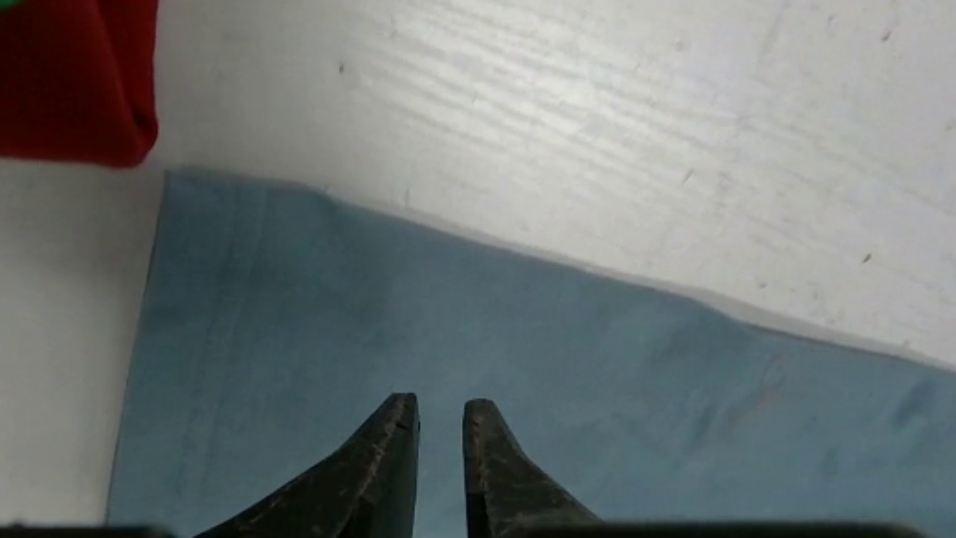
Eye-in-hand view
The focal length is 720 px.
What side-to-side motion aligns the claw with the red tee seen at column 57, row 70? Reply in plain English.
The side offset from the fingertips to the red tee seen at column 57, row 70 works out to 6.7 centimetres to the left.
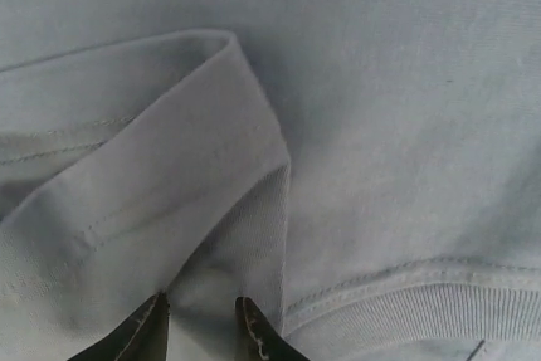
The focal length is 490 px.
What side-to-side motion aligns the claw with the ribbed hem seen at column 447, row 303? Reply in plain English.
The side offset from the fingertips to the ribbed hem seen at column 447, row 303 works out to 7.9 centimetres to the right.
